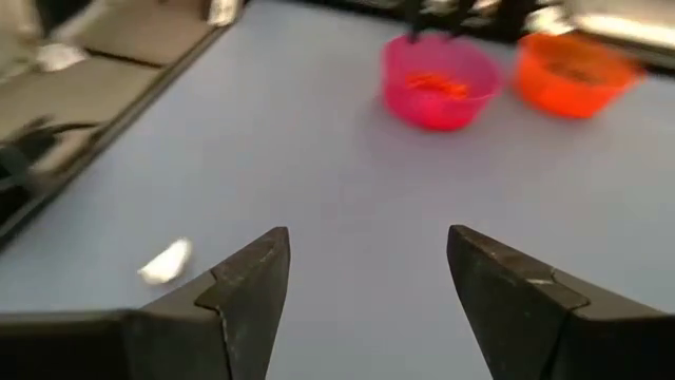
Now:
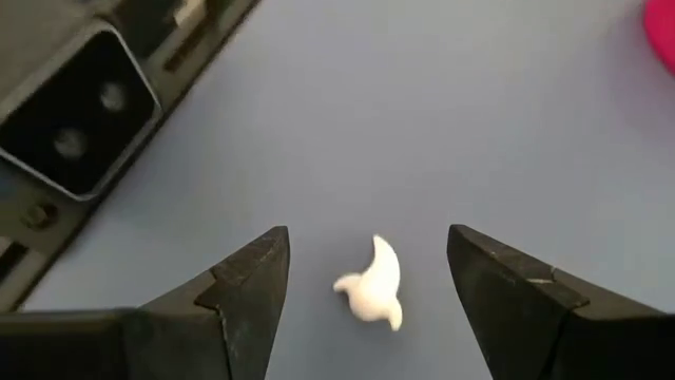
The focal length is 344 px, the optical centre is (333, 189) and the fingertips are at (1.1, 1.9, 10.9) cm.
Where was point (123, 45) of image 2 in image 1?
[22, 154]
